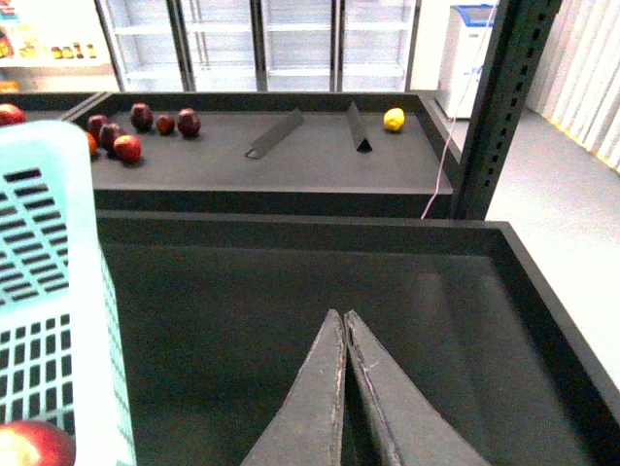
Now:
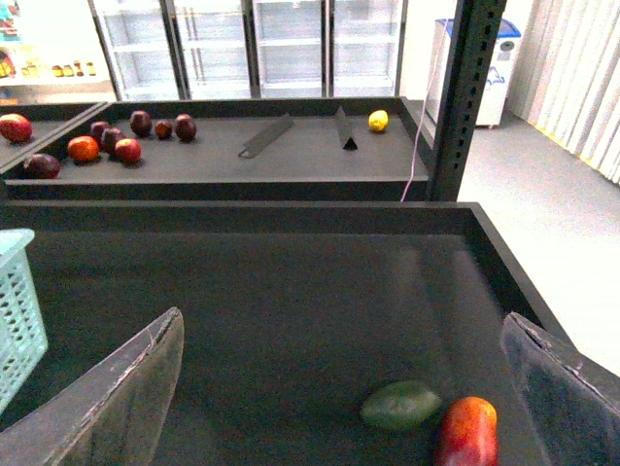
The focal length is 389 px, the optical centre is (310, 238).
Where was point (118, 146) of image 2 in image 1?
[116, 143]
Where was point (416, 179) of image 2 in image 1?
[440, 192]
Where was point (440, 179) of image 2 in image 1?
[468, 195]
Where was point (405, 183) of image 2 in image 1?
[428, 197]
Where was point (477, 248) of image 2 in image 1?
[507, 275]
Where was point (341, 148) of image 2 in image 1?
[355, 150]
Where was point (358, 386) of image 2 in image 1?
hidden
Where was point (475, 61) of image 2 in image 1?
[519, 70]
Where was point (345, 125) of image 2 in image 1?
[358, 124]
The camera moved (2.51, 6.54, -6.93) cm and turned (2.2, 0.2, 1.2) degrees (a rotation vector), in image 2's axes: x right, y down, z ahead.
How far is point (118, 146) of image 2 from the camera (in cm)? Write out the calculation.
In image 1: (116, 143)
Lens distortion: small
With the camera's turn undone = (116, 143) rotated by (-2.2, -0.2, -1.2) degrees = (114, 163)
Parallax in y = 163 − 146 = 17 px
Pixels from centre = 163 − 238 = -75 px
Depth = (focal length × move down − pixels from centre × move ahead) ÷ parallax = (389 × 6.54 − (-75) × (-6.93)) ÷ 17 = (2544.06 − 519.75) ÷ 17 = 2024.31 ÷ 17 = 119.1 cm
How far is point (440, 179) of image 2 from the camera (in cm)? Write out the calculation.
In image 1: (468, 195)
Lens distortion: small
With the camera's turn undone = (468, 195) rotated by (-2.2, -0.2, -1.2) degrees = (465, 207)
Parallax in y = 207 − 179 = 28 px
Pixels from centre = 207 − 238 = -31 px
Depth = (focal length × move down − pixels from centre × move ahead) ÷ parallax = (389 × 6.54 − (-31) × (-6.93)) ÷ 28 = (2544.06 − 214.83) ÷ 28 = 2329.23 ÷ 28 = 83.2 cm
